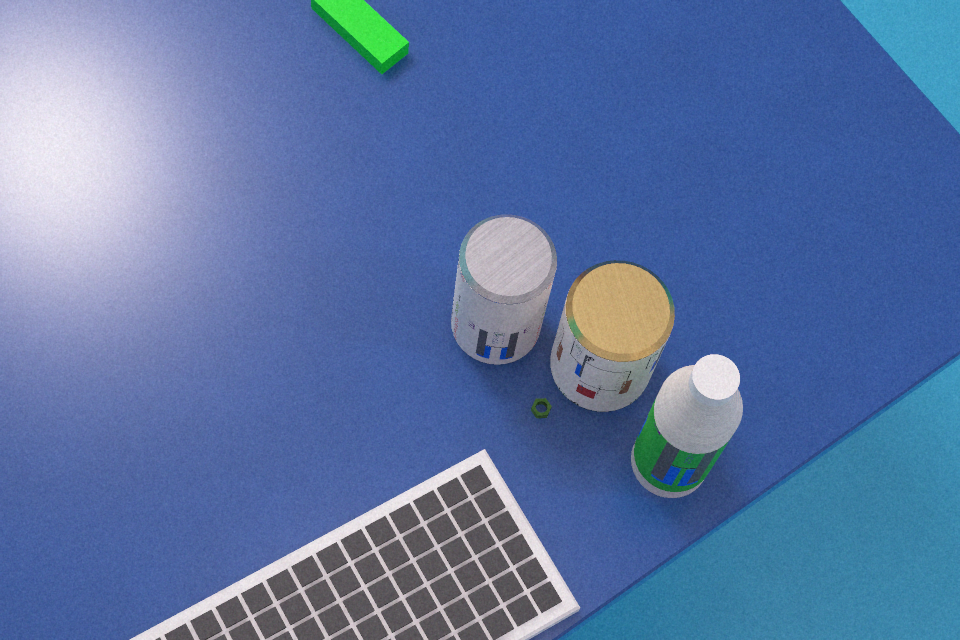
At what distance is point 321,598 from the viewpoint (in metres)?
1.13

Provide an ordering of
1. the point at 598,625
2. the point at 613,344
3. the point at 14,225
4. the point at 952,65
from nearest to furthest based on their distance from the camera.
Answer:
the point at 613,344 < the point at 14,225 < the point at 598,625 < the point at 952,65

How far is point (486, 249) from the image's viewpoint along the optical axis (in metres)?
1.12

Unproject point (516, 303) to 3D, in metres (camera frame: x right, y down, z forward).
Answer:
(0.024, -0.011, 1.109)

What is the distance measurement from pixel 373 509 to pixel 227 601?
11.7 centimetres

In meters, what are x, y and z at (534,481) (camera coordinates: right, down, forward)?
(0.039, 0.115, 1.187)

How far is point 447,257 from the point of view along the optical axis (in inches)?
49.15

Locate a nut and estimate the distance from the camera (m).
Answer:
(545,404), 1.205 m

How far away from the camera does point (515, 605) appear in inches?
44.67

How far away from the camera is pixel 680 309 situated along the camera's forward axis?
1.24m

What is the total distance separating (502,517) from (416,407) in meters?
0.11

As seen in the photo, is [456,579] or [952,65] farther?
[952,65]

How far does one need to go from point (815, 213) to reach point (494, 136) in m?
0.25

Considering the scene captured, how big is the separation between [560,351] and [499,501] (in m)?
0.11

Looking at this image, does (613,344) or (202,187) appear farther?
(202,187)

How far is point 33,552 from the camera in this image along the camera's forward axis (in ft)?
3.75

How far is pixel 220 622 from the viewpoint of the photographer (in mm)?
1121

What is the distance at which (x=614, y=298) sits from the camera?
1124 mm
